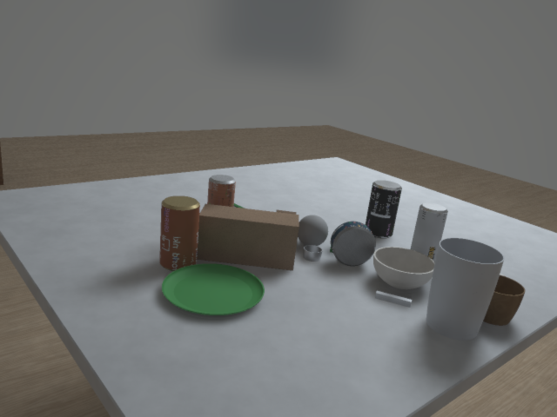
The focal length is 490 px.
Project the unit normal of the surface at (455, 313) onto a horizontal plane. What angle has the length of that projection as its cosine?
Approximately 4 degrees.
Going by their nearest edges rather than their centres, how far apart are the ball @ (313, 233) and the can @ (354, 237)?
Approximately 0.032 m.
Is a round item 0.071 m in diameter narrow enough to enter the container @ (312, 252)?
No.
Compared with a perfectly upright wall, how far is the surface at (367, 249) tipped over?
Approximately 1 degree.
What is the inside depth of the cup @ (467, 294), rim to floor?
Approximately 0.129 m.
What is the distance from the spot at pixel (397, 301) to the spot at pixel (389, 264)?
Approximately 0.127 m.
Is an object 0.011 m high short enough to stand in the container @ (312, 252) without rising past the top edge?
Yes.
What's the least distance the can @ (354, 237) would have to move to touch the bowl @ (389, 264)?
Approximately 0.010 m.
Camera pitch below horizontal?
Approximately 19 degrees.
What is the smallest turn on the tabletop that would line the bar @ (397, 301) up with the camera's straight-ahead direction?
Approximately 72 degrees.
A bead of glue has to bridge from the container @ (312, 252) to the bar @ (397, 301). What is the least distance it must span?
Approximately 0.150 m.
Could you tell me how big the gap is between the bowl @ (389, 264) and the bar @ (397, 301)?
Approximately 0.030 m.
